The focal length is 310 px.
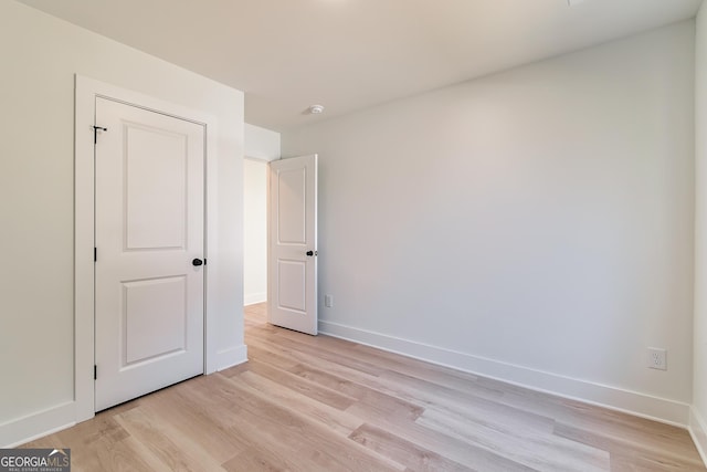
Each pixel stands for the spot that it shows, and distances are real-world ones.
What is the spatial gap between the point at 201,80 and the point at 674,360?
400cm

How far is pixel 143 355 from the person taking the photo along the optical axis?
231 cm

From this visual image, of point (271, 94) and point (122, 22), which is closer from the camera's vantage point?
point (122, 22)

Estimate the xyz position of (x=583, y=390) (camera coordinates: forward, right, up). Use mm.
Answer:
(2248, 1655, -1112)

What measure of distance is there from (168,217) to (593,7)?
3146mm

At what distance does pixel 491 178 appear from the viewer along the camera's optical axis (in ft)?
8.69

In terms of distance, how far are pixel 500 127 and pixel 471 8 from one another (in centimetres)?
102

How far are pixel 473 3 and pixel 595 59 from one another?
3.61 feet

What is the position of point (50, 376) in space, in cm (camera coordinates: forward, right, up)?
(190, -184, -85)

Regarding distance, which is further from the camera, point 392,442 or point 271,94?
point 271,94

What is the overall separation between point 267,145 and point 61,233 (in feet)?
8.23

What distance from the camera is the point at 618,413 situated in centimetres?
210

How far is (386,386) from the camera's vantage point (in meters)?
2.49

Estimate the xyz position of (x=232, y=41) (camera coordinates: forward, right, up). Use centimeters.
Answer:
(217, -84, 135)

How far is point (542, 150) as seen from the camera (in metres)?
2.42

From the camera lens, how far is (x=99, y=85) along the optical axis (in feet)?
6.86

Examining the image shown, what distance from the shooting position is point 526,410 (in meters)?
2.14

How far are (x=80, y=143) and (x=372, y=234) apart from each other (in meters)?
2.46

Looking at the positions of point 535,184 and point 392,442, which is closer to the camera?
point 392,442

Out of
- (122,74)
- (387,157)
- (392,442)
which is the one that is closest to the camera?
(392,442)

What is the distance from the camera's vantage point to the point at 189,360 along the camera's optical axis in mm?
2582

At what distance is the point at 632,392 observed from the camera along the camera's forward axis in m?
2.10

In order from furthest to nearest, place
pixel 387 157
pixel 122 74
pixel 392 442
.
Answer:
pixel 387 157 > pixel 122 74 > pixel 392 442
